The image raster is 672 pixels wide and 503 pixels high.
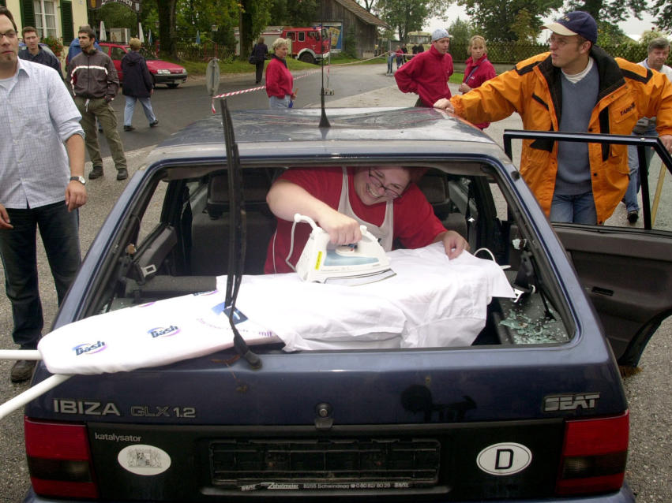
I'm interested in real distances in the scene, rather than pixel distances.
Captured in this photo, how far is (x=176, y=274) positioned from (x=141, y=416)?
1663 millimetres

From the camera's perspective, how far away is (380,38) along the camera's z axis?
7488cm

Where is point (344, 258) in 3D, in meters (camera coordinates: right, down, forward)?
(0.03, 0.02, 1.98)

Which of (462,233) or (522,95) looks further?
(522,95)

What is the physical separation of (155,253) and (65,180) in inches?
44.7

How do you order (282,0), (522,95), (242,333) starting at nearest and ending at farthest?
(242,333)
(522,95)
(282,0)

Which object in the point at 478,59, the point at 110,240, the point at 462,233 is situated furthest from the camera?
the point at 478,59

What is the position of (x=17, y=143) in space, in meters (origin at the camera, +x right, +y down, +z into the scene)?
(-1.65, -0.56, 3.25)

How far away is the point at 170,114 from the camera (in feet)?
48.0

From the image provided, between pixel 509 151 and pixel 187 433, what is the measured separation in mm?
2019

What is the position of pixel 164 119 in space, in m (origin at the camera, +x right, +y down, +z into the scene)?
(-3.75, -2.90, 13.79)

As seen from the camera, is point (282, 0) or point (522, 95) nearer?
point (522, 95)

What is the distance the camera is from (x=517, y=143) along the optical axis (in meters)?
11.8

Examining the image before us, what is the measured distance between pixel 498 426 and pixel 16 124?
283 cm

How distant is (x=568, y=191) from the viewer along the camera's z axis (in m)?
3.66

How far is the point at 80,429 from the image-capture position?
158 centimetres

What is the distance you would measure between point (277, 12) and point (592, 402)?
59.3 m

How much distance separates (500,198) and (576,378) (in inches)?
228

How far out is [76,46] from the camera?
942 centimetres

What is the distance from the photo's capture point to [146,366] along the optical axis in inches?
59.1

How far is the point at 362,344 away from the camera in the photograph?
71.6 inches

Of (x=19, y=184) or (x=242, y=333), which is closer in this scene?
(x=242, y=333)

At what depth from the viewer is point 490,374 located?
1565mm
